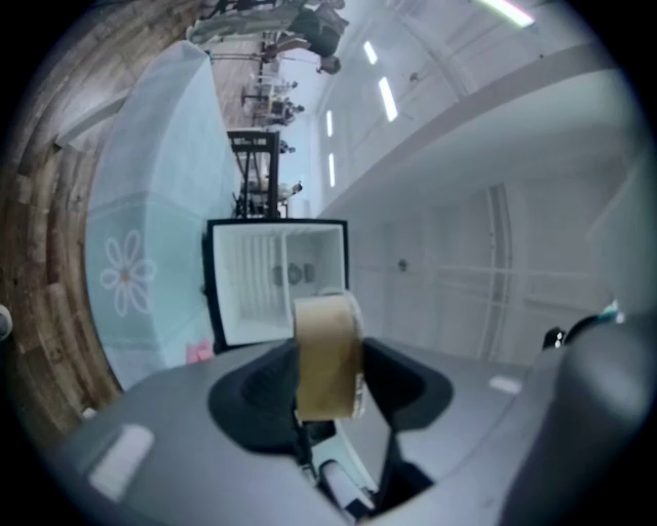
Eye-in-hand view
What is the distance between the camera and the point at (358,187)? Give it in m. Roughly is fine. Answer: 2.03 m.
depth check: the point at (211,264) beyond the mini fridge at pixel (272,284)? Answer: No.
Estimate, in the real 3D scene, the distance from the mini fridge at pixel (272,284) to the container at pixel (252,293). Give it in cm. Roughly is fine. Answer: 10 cm.
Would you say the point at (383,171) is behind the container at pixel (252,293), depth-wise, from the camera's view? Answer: Yes.
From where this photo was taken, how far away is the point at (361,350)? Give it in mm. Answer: 107 mm.
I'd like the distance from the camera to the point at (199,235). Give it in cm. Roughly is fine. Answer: 37 cm.
